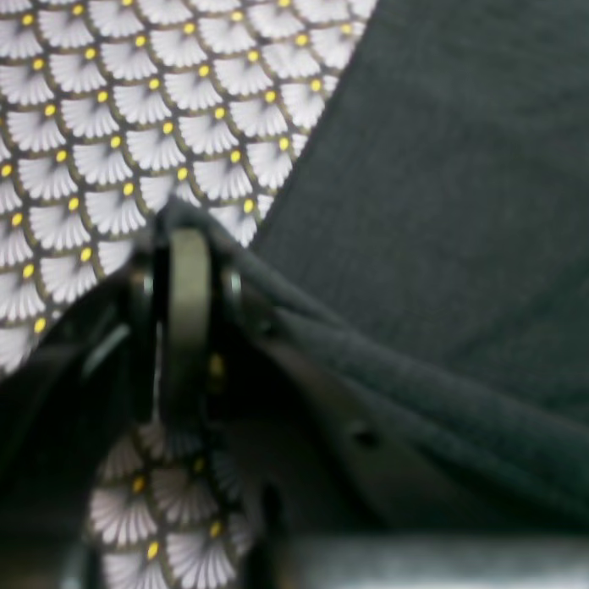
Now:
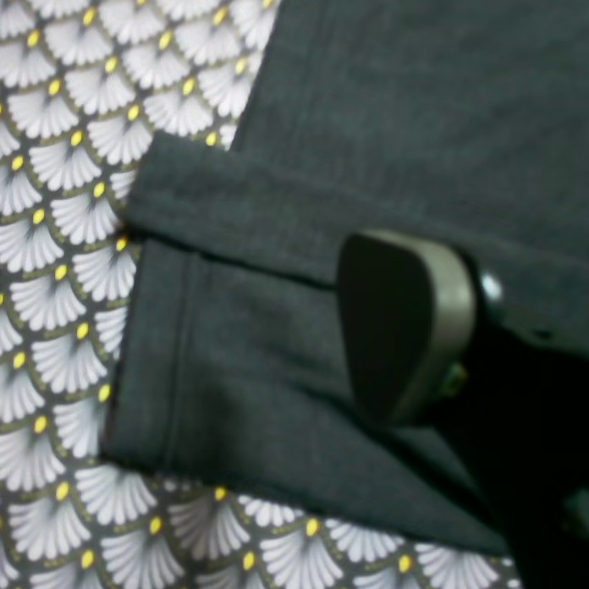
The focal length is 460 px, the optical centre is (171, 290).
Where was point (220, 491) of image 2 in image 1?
hidden
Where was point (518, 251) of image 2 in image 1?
[569, 211]
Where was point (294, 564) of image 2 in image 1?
hidden
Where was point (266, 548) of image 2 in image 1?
hidden
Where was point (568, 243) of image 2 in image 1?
out of view
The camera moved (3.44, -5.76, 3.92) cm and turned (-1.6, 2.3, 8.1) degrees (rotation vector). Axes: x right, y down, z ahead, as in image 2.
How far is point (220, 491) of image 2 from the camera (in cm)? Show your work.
Match in image 1: hidden, so can't triangulate
Depth by eye ≈ 18.1 cm
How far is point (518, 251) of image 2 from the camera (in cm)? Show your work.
Match in image 1: (569, 211)
Lens distortion: small
Corrected for the turn = (569, 211) rotated by (1.6, -2.3, -8.1) degrees = (525, 148)
Disparity in y = 148 − 251 = -103 px
Pixels from centre = 148 − 290 = -142 px
Depth = (focal length × move down − pixels from centre × move ahead) ÷ disparity = (460 × (-5.76) − (-142) × 3.92) ÷ (-103) = (-2649.6 − (-556.64)) ÷ (-103) = -2092.96 ÷ (-103) = 20.3 cm
